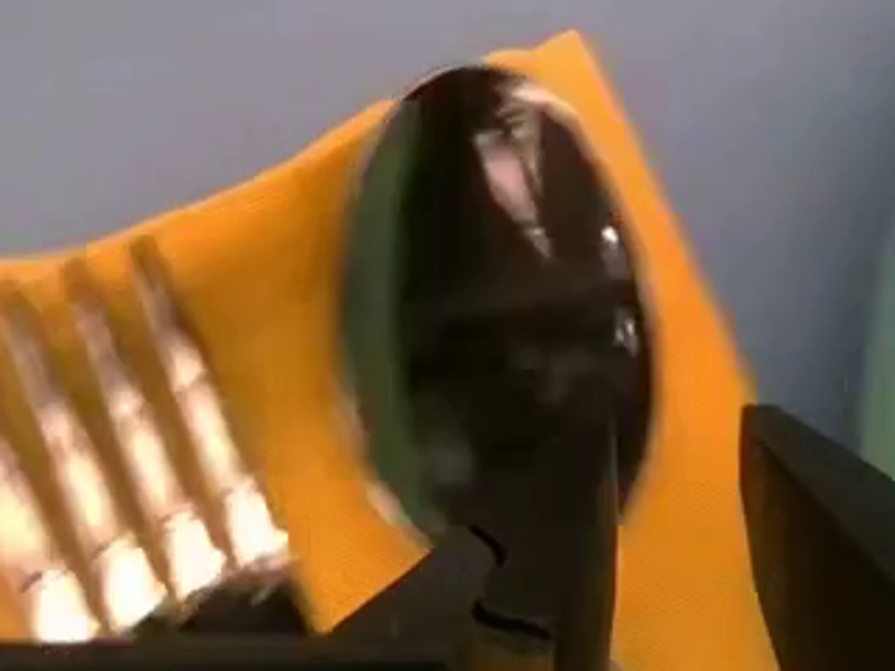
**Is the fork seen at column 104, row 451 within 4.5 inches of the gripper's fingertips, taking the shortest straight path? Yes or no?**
yes

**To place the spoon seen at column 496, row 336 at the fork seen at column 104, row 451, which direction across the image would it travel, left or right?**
left

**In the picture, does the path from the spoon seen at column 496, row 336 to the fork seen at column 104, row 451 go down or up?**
down

